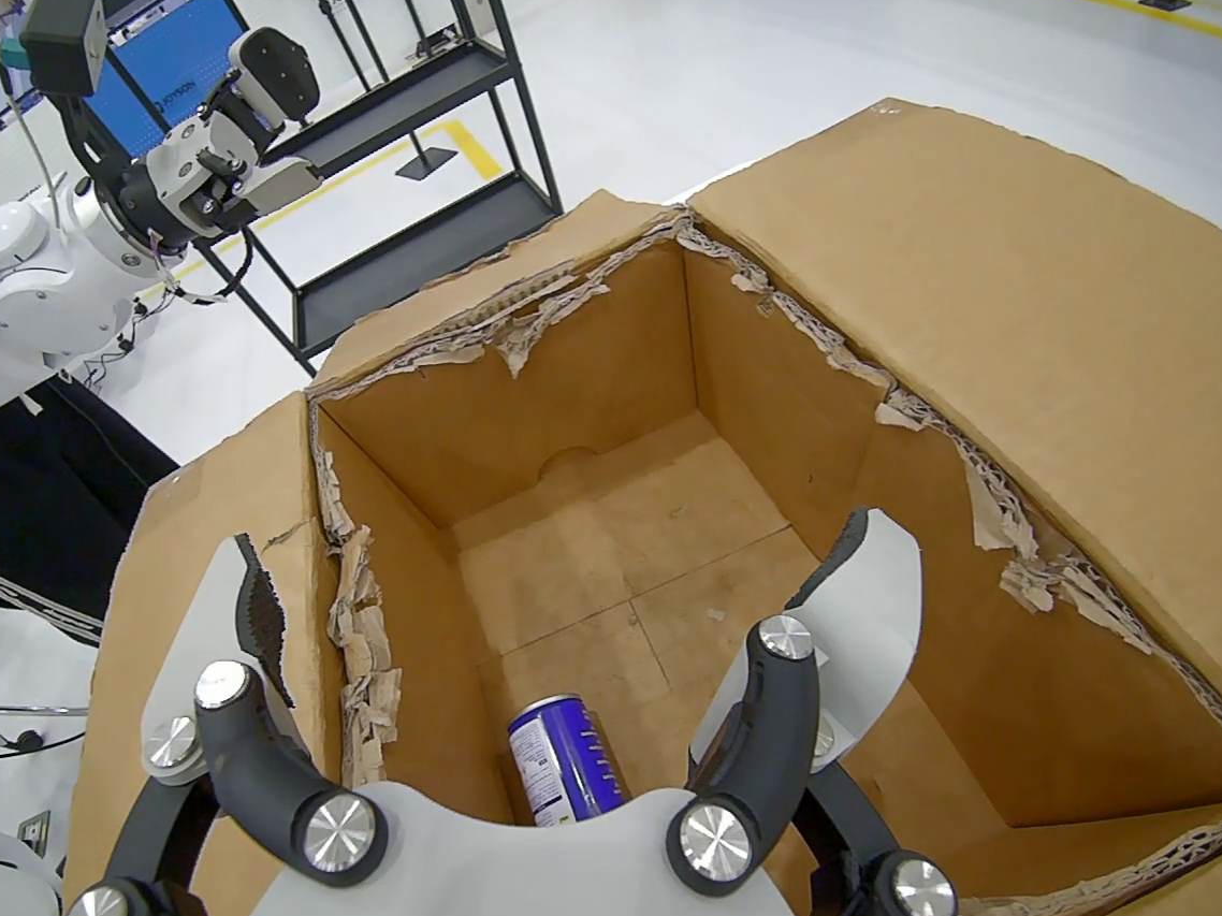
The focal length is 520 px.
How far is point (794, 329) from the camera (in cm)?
20.8
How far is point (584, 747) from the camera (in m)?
0.254
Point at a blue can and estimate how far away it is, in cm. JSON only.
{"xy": [567, 754], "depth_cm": 25.0}
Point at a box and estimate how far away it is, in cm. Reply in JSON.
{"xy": [771, 386], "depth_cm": 25.1}
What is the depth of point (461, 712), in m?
0.278
